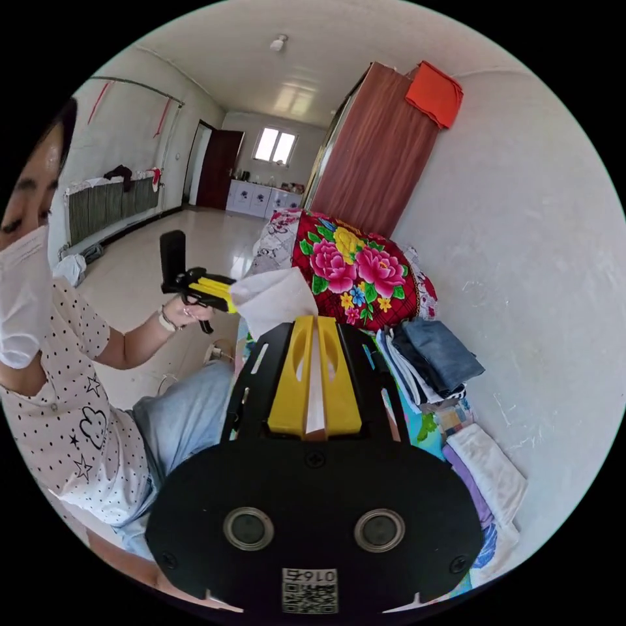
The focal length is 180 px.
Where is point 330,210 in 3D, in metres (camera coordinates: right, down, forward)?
(0.140, -1.003, 1.527)

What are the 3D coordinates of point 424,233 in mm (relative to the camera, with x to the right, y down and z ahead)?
(972, -765, 1356)

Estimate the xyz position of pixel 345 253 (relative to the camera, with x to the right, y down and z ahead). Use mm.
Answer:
(185, -408, 1080)

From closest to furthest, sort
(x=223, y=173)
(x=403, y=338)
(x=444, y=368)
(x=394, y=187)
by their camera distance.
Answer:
(x=444, y=368) → (x=403, y=338) → (x=394, y=187) → (x=223, y=173)

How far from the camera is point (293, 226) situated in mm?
1039

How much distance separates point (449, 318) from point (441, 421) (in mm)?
699

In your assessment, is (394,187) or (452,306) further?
(394,187)

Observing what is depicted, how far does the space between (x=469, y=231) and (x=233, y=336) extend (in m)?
2.116

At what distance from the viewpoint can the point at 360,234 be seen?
1.333 meters

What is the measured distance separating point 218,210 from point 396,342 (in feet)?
20.773

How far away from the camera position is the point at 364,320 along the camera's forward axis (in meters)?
0.988

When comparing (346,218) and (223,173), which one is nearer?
(346,218)

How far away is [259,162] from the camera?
4286 millimetres

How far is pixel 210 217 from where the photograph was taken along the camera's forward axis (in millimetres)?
4095

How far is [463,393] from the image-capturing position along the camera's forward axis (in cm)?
78.2

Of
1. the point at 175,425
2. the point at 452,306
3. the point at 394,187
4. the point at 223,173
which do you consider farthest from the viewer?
the point at 223,173

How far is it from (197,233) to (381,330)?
13.163 ft

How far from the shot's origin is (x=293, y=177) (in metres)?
4.591

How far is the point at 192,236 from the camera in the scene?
118.36 inches

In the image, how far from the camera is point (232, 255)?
284.1cm

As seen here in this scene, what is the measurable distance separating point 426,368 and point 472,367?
0.906 ft

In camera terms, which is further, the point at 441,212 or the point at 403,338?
the point at 441,212

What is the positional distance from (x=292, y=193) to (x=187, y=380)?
17.729 ft
